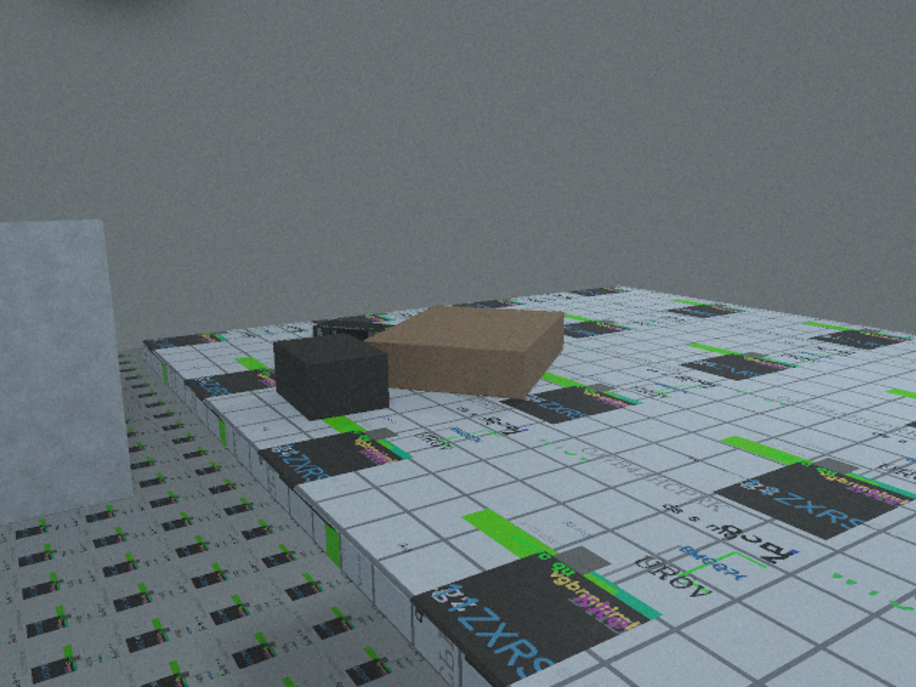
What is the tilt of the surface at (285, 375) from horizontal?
About 90 deg
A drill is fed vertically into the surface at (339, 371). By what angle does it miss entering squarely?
About 90 deg
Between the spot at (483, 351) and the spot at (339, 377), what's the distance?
About 146mm
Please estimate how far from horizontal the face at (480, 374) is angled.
About 90 deg
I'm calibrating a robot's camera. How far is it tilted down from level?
About 13 deg
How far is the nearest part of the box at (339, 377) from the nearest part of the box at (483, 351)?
About 8mm
